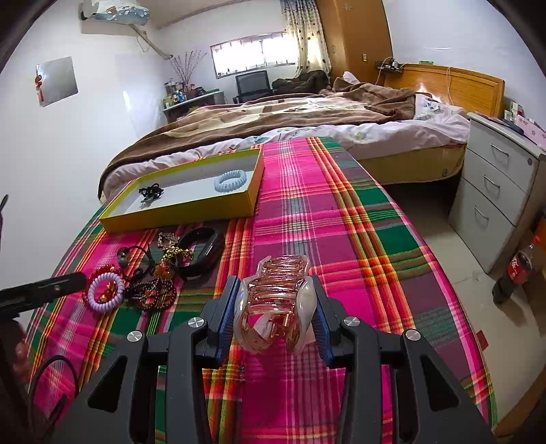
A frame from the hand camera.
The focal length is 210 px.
How much distance lies between the plaid tablecloth at pixel [341, 239] and the point at [229, 318], point to point? Measure in m.

0.145

Which has more distance from the camera: the point at [229, 318] or the plaid tablecloth at pixel [341, 239]?

plaid tablecloth at pixel [341, 239]

For the point at [274, 78] and the point at [234, 286], whose distance to the camera is larger?

point at [274, 78]

Need to know how much deeper the point at [315, 202] is than the point at [400, 253]. Measure in m.

0.084

